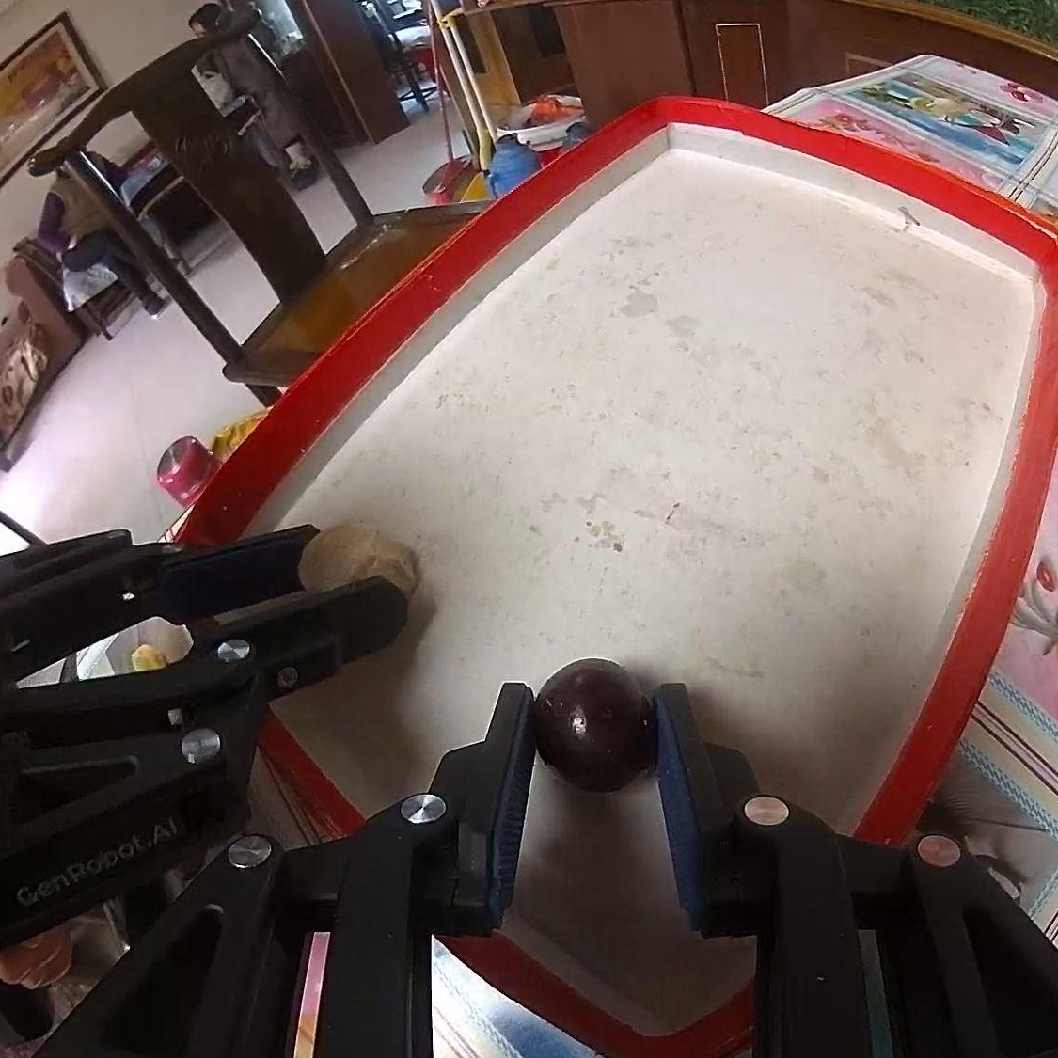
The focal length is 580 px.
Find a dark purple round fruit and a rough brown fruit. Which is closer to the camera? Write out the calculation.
Dark purple round fruit: at (595, 736), depth ≈ 10.6 cm
Rough brown fruit: at (360, 561), depth ≈ 13.5 cm
Depths: 10.6 < 13.5
Closer to the camera: dark purple round fruit
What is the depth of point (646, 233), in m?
0.210
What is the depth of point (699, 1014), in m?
0.093
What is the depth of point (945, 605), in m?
0.124
